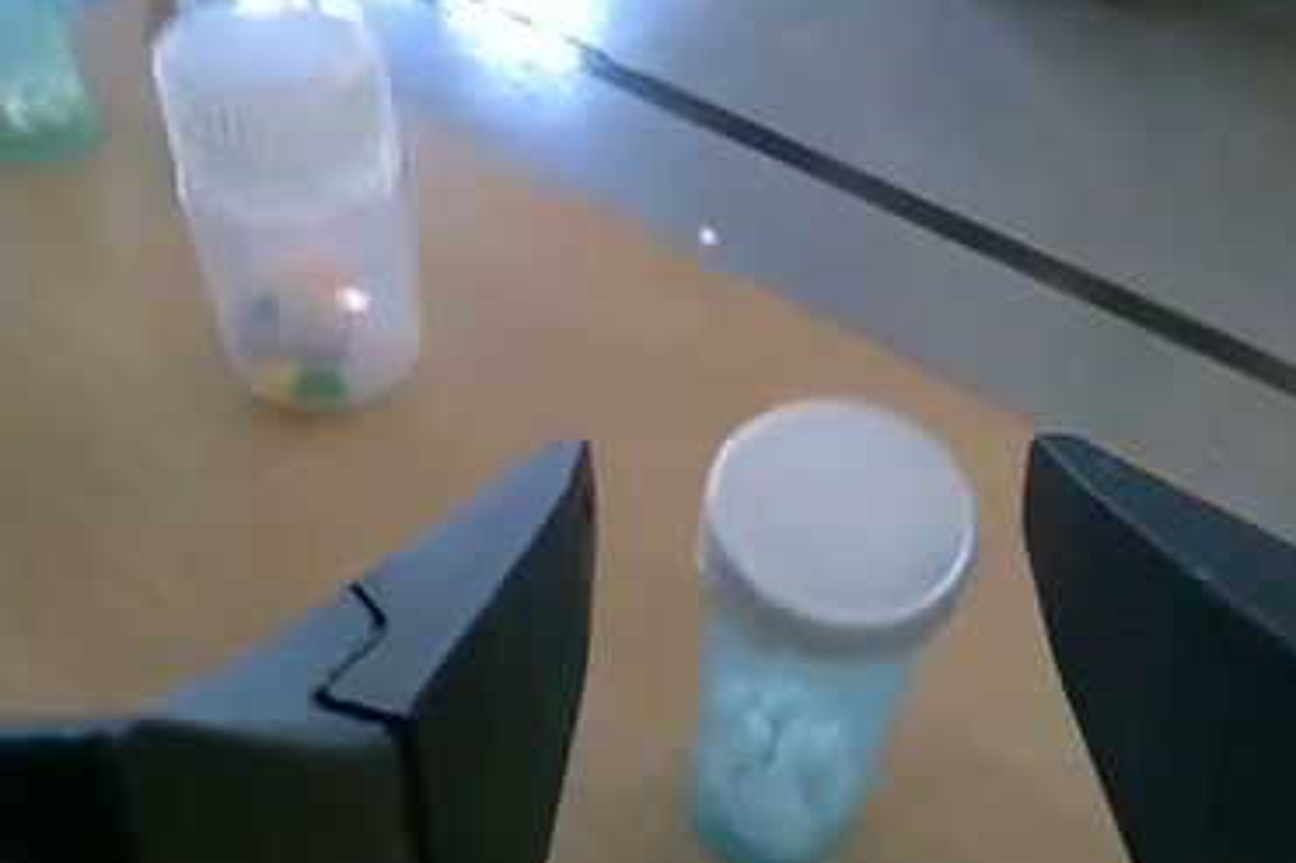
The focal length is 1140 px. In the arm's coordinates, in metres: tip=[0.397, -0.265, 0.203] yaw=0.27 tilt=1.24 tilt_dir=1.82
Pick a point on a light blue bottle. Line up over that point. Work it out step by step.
Light blue bottle: at (801, 676)
Where the gripper would land: (832, 480)
Offset right in the image ~ -0.002 m
Offset up in the image ~ -0.011 m
Image right, in the arm's axes = (cos(yaw), sin(yaw)) = (cos(0.27), sin(0.27)) = (0.964, 0.267)
Image up, in the arm's axes = (-sin(yaw), cos(yaw)) = (-0.267, 0.964)
Move = offset right * image right + offset up * image up = -0.002 * (0.964, 0.267) + (-0.011) * (-0.267, 0.964) = (0.001, -0.011) m
Goal = tip + move = (0.397, -0.265) + (0.001, -0.011) = (0.398, -0.276) m
Length of the move = sqrt(0.001**2 + (-0.011)**2) = 0.011 m
Lined up before moving (within 0.02 m)? 0.011 < 0.02, so yes
